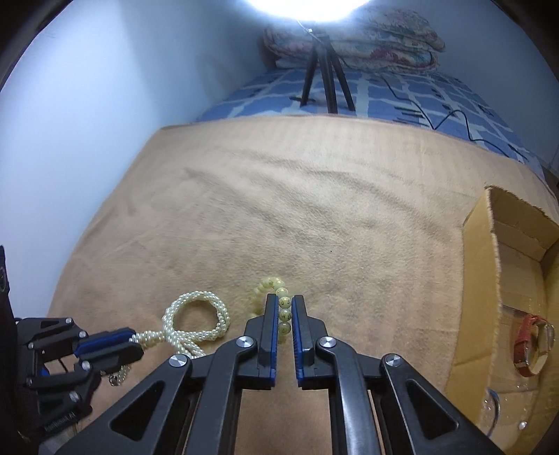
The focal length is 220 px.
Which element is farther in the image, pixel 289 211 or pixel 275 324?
pixel 289 211

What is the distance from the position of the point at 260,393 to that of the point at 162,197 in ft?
0.968

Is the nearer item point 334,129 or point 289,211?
point 289,211

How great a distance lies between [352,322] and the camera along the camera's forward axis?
0.504ft

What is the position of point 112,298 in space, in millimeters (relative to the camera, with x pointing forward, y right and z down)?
(208, -216, 70)

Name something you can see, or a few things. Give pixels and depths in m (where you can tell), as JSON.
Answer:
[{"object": "blue patterned sheet", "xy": [384, 94], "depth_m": 0.427}, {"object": "pale yellow bead bracelet", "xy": [280, 294]}, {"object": "open cardboard box", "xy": [489, 266]}, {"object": "red-strapped watch", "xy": [532, 345]}, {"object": "black tripod", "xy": [325, 76], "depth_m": 0.290}]

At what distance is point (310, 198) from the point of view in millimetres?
228

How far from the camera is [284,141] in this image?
0.305 m

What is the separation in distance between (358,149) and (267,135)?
0.498ft

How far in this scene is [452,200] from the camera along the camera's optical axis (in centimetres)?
19.4

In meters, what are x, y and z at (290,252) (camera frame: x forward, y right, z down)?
(0.200, 0.010, 0.008)

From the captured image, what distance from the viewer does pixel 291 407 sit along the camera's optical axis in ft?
0.411

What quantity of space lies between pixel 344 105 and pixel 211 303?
0.457m

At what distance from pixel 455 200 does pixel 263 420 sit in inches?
11.81

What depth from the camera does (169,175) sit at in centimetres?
32.3

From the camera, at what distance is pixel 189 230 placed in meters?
0.241

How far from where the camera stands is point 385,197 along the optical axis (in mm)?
213

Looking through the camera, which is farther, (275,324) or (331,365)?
(275,324)
